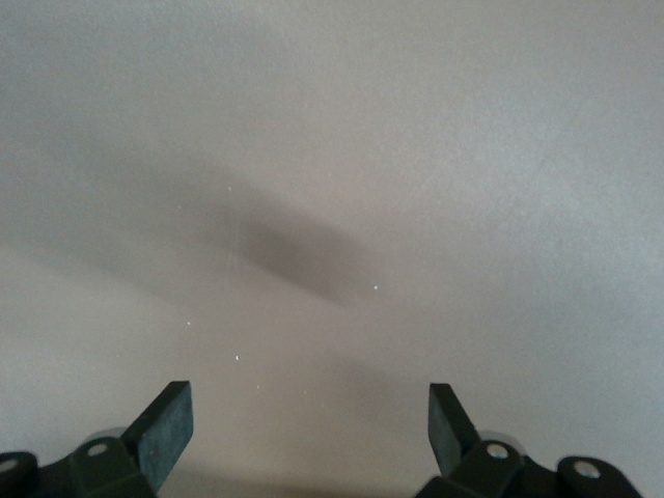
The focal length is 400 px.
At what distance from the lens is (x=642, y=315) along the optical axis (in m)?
0.23

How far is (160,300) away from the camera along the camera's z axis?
0.23 m

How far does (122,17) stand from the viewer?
186mm

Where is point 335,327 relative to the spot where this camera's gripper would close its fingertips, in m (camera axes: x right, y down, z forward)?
(0.011, -0.019, 0.073)

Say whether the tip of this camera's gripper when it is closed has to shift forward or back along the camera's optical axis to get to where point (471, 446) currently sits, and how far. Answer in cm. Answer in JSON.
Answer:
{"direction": "back", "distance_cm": 5.1}

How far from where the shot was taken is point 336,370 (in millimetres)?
247

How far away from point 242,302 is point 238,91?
11.4cm

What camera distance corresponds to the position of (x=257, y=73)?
19.2 centimetres

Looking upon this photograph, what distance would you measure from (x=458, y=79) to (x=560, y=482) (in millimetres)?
168

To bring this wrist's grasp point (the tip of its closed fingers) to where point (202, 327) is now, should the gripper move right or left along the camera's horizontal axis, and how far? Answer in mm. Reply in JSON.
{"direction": "left", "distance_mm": 69}

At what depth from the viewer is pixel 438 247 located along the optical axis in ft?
0.72

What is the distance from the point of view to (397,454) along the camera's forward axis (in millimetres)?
268

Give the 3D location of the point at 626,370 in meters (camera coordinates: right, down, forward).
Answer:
(0.176, 0.071, 0.241)

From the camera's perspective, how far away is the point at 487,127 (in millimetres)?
198

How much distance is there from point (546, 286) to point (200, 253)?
0.19 m

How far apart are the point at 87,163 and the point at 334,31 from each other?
0.14m

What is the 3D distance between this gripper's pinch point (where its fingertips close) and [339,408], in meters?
0.10

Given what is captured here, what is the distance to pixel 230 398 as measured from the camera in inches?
10.08

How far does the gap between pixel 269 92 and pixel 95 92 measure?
0.284ft

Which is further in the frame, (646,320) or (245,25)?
(646,320)

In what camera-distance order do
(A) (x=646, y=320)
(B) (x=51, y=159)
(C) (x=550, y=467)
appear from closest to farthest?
(B) (x=51, y=159)
(A) (x=646, y=320)
(C) (x=550, y=467)

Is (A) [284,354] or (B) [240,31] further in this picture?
(A) [284,354]

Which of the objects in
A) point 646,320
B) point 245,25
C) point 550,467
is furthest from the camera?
point 550,467

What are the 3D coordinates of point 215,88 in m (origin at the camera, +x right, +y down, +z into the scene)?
(-0.059, -0.080, 0.195)

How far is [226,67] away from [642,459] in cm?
34.7

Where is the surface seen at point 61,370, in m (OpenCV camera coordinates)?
(-0.173, 0.074, 0.252)

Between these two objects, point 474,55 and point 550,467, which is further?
point 550,467
